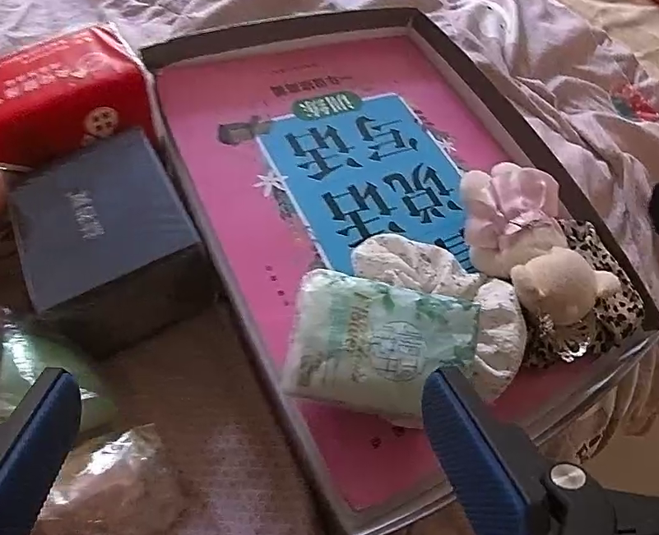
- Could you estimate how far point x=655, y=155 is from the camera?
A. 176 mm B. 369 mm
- B.
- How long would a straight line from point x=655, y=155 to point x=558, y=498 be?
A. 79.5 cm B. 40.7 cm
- B.
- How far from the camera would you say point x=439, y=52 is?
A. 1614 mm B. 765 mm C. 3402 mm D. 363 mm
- D.
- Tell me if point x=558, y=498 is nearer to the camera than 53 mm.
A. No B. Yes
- A.
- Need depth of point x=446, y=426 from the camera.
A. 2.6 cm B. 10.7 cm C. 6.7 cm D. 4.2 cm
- B.
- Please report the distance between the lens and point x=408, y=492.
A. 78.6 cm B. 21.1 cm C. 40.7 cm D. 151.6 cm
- B.
